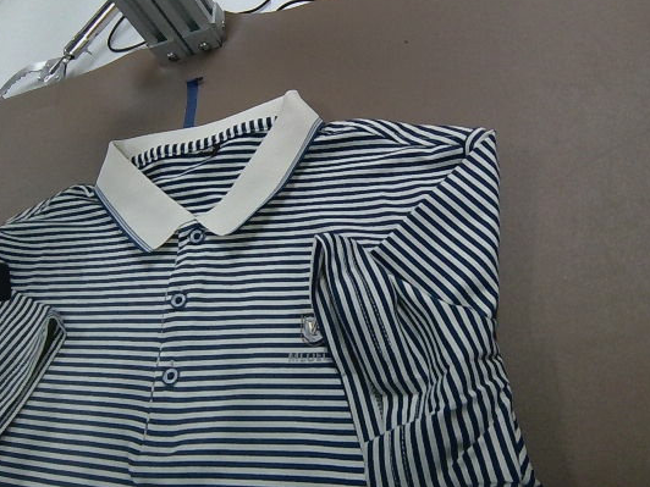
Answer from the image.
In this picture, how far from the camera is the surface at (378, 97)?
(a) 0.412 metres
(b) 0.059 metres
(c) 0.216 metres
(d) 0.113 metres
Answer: (a) 0.412 metres
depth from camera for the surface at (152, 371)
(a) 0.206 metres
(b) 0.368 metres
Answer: (b) 0.368 metres
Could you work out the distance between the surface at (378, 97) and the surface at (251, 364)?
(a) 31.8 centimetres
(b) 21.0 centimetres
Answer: (b) 21.0 centimetres
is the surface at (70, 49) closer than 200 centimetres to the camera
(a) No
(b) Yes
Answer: (b) Yes
